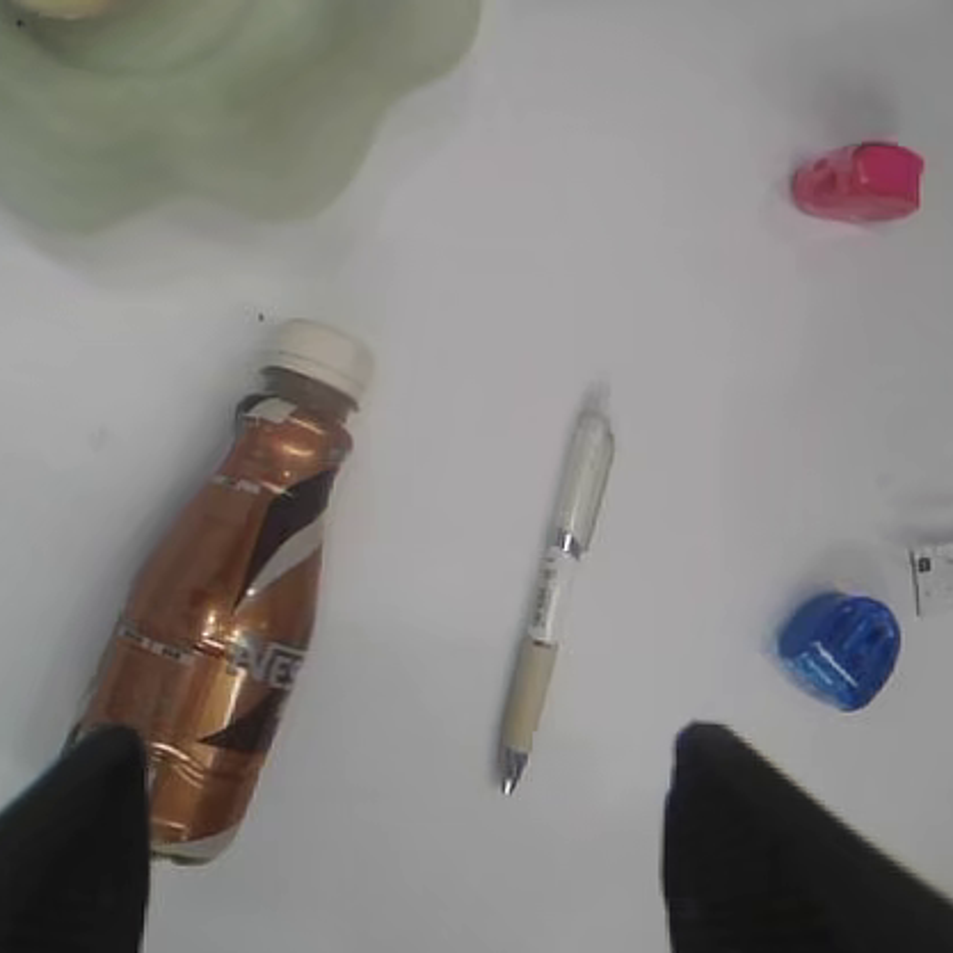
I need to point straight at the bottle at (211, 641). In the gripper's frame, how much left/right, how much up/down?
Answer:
left by 5.4 cm; down by 7.7 cm
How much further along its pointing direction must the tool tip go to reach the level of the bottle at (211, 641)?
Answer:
18.4 cm
